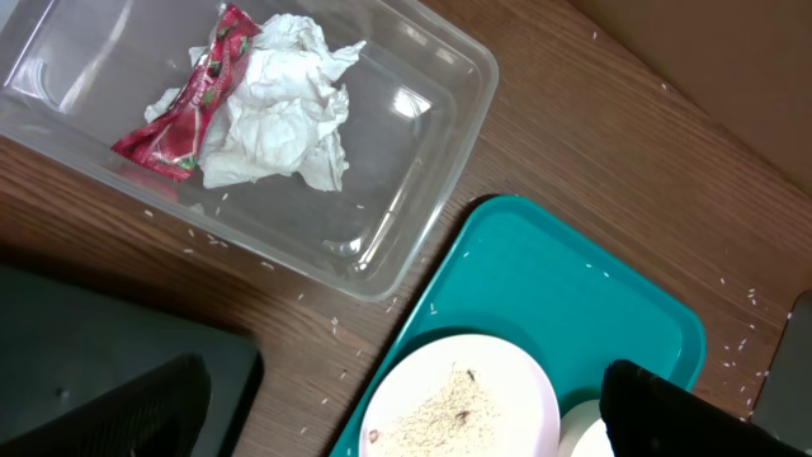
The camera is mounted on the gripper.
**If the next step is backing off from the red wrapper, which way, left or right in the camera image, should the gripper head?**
right

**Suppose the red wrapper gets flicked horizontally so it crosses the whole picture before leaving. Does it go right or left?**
right

